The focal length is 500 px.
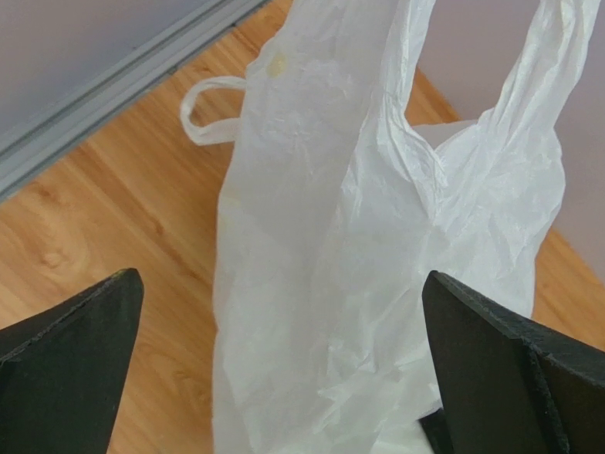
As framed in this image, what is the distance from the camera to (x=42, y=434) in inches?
3.49

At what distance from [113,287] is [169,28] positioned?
0.550m

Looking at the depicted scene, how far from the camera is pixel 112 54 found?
0.530 m

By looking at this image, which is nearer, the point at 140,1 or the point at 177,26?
the point at 140,1

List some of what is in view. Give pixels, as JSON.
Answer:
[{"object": "bag", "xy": [363, 262]}]

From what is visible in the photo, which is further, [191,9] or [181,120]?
[191,9]

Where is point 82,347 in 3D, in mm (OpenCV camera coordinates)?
(-47, 26, 105)

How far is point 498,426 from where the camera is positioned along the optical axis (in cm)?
10.0

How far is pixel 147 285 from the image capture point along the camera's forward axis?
0.478 m

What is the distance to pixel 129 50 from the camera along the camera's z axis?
562 millimetres

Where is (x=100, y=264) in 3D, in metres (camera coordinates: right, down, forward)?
(-0.190, 0.035, 0.463)

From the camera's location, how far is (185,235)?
1.668 ft

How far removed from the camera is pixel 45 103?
0.498 metres

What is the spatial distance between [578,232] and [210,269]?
57.2cm

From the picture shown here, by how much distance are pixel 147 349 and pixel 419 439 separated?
0.275m

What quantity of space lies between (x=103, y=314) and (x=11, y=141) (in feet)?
1.497

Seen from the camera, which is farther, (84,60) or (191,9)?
(191,9)

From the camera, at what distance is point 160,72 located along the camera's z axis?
549mm
